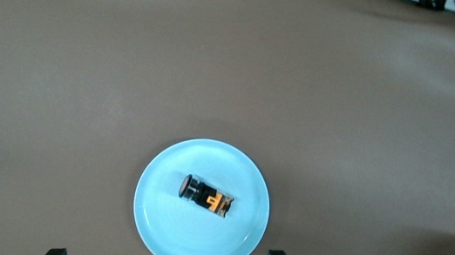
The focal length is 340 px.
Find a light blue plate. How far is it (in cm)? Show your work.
Location: (192, 239)
Endpoints: (134, 206), (268, 206)
Size in the image = 268 - 134 = 134 px
True size ≈ 18.5 cm
Distance from the camera = focal length × true size / size in the image = 340 × 18.5 / 134 = 46.9 cm
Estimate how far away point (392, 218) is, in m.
0.482
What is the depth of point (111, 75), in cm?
48.3
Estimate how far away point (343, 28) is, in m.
0.484
